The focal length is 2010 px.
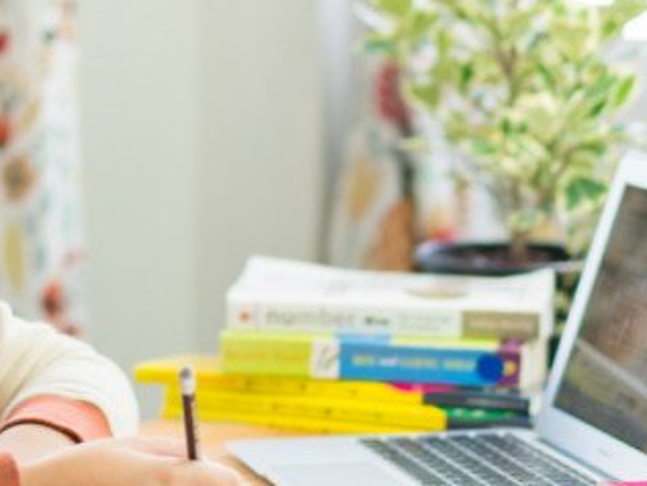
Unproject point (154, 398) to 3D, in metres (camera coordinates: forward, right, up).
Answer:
(2.98, -0.25, -0.23)

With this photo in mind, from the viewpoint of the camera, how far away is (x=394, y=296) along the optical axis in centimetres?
183

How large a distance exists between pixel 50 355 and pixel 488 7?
2.15 ft

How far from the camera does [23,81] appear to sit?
257 centimetres

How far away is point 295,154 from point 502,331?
1117 millimetres

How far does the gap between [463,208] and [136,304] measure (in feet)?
1.71

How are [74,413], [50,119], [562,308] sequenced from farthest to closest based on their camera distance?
[50,119] → [562,308] → [74,413]

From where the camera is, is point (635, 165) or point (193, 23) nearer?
point (635, 165)

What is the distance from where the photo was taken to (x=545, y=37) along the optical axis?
6.73ft

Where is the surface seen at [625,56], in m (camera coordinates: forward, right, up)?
(2.46, 0.36, 0.22)

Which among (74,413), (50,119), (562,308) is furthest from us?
(50,119)

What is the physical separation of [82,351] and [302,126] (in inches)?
47.5

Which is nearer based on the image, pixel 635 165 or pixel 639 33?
pixel 635 165

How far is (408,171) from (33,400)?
122cm

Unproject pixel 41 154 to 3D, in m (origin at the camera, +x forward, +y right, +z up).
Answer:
(2.58, -0.36, 0.11)

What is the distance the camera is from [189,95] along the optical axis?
2.90 meters

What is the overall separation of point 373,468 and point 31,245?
1.12 metres

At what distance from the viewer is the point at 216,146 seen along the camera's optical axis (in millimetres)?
2912

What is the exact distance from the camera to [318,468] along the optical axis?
1.57 m

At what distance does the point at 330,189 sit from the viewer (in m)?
2.85

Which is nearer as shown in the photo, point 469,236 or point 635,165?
point 635,165

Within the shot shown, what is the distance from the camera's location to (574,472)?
1.57 metres

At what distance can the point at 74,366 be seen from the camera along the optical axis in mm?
1636
